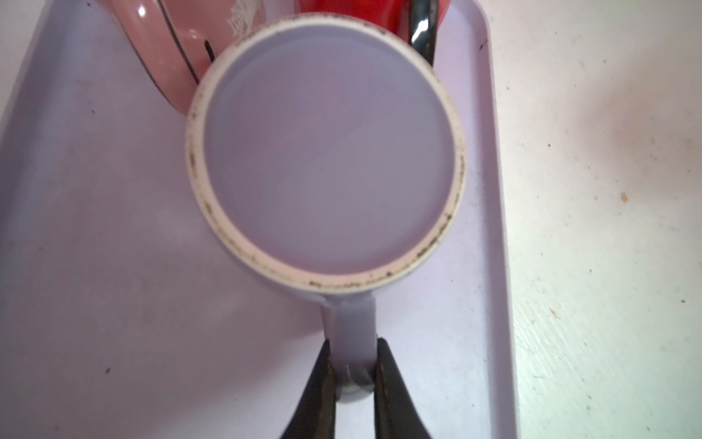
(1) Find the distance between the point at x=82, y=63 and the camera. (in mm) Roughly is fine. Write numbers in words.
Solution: one hundred forty millimetres
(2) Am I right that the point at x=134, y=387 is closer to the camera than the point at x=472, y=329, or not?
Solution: yes
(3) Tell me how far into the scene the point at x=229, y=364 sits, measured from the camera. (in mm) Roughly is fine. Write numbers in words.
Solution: one hundred twenty-five millimetres
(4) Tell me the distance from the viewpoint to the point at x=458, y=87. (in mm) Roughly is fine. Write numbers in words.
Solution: one hundred seventy-nine millimetres
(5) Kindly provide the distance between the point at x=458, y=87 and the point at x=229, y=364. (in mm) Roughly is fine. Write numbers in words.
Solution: two hundred nineteen millimetres
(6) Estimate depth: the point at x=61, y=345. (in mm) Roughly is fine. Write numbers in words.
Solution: one hundred fifteen millimetres
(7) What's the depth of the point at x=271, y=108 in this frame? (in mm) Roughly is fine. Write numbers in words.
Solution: sixty-four millimetres
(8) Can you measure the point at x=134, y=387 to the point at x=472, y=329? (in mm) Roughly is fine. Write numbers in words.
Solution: one hundred seventy-nine millimetres
